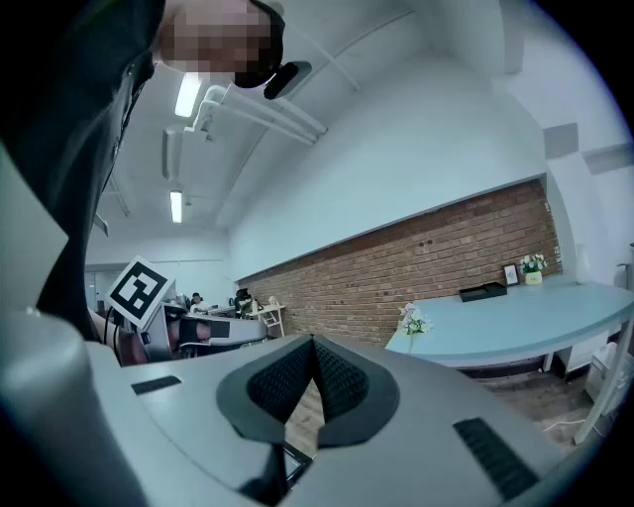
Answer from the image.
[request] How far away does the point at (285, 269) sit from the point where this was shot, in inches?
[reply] Around 90.3 inches.
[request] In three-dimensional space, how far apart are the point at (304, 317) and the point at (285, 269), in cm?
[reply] Around 77.0 centimeters.
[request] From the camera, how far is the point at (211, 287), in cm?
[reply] Around 357.9 centimeters.
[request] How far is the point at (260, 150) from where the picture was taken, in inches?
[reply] Around 75.0 inches.
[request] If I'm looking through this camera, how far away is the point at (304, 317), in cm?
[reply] Around 202.4 centimeters.
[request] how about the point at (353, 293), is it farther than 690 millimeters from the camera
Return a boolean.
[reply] True
